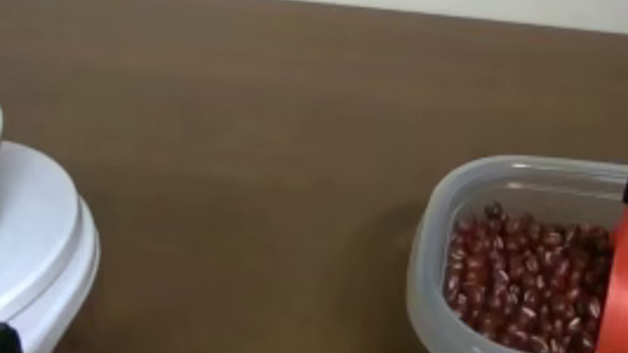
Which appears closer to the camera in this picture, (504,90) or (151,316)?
(151,316)

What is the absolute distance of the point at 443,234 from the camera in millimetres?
278

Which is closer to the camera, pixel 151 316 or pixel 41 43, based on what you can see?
pixel 151 316

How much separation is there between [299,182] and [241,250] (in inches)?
2.40

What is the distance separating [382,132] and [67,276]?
20.6 centimetres

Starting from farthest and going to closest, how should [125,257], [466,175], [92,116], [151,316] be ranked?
[92,116] → [125,257] → [151,316] → [466,175]

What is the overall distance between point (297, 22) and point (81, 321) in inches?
12.78

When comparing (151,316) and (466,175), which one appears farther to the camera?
(151,316)

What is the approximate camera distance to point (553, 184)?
30.7 cm

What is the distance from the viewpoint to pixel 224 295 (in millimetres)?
356

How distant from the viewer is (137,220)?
15.79 inches

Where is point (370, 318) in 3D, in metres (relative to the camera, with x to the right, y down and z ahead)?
(0.026, 0.062, 0.343)

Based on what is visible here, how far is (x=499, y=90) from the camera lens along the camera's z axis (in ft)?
1.67

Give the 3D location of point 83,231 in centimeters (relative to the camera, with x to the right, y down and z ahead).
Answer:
(-9.9, 2.3, 35.1)

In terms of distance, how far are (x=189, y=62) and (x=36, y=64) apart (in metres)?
0.10

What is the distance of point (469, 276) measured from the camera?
276 mm

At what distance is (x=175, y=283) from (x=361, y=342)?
91mm

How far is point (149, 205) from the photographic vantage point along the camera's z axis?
1.344 ft

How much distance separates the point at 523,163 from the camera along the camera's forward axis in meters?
0.31

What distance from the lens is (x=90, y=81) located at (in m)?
0.52

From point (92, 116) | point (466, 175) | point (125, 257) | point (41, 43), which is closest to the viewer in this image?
point (466, 175)

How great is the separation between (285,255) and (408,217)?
6.7 centimetres

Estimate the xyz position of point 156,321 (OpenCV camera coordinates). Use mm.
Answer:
(-66, 61, 346)
